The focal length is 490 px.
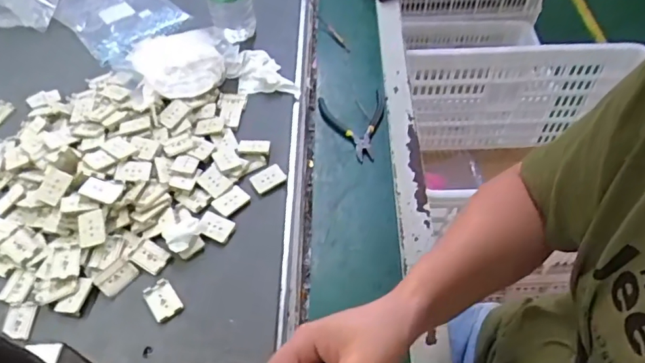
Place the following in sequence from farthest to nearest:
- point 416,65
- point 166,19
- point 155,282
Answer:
point 416,65 > point 166,19 > point 155,282

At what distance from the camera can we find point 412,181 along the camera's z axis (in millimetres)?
605

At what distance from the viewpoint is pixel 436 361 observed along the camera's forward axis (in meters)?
0.466

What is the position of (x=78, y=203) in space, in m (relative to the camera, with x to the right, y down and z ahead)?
(-0.257, 0.023, 0.512)

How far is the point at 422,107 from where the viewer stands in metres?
1.098

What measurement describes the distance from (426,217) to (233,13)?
15.91 inches

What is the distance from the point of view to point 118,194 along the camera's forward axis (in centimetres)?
53.0

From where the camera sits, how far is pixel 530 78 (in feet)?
3.407

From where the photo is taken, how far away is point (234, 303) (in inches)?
18.90

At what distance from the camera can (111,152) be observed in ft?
1.814

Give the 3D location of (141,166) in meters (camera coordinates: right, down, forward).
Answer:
(-0.205, -0.017, 0.550)

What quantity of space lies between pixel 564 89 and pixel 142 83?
35.38 inches

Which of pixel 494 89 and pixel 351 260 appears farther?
pixel 494 89

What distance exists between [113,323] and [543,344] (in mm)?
401

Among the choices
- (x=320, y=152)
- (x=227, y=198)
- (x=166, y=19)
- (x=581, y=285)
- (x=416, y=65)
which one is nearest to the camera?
(x=581, y=285)

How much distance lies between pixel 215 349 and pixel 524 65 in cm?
86.5

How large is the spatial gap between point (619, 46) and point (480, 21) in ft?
2.420

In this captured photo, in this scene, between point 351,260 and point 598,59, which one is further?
point 598,59

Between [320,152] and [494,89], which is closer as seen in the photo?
[320,152]

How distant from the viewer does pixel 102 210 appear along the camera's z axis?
20.20 inches

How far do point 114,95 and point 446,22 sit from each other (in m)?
1.344

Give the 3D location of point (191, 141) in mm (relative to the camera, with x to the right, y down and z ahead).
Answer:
(-157, -49, 584)

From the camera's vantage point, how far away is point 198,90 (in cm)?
63.7
